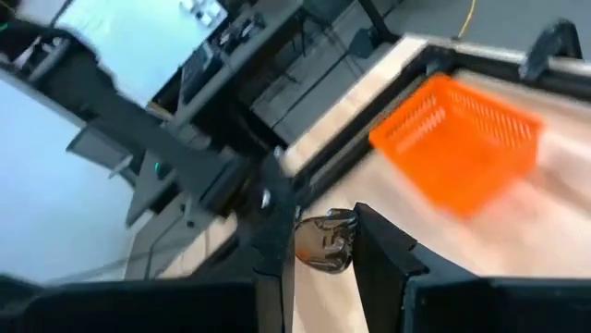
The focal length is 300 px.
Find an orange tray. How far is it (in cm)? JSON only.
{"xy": [458, 139], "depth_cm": 35.6}
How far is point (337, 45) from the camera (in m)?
2.926
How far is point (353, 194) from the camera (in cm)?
42.2
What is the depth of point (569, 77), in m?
0.297
